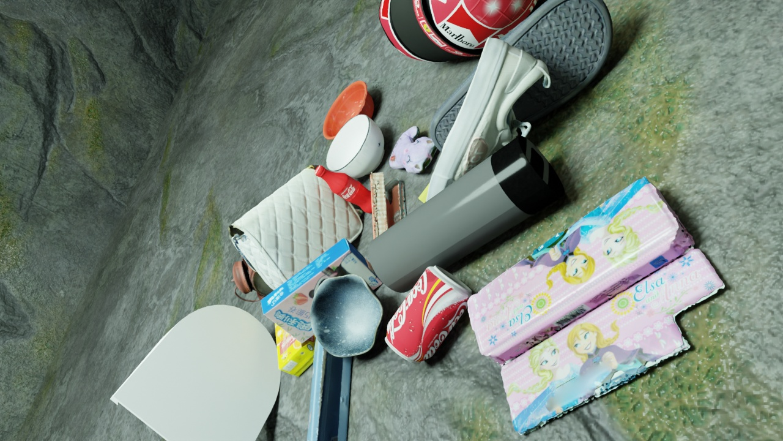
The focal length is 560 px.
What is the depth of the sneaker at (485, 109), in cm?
68.6
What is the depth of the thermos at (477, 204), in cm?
67.5
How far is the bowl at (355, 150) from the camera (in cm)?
97.6
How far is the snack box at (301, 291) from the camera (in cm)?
79.9
